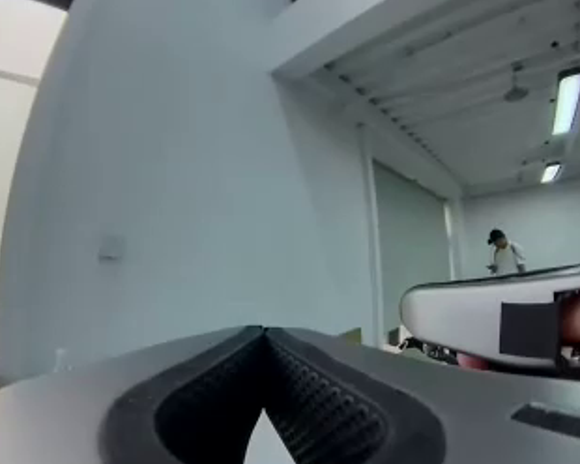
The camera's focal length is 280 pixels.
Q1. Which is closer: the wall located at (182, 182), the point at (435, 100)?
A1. wall located at (182, 182)

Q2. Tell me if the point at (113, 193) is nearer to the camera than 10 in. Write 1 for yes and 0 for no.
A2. 0

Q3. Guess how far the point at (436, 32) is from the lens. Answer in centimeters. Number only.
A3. 146.3

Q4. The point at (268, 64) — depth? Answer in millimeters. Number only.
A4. 1523

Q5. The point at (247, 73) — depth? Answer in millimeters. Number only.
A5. 1395

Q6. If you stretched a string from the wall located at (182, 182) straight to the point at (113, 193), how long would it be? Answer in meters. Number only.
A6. 0.290

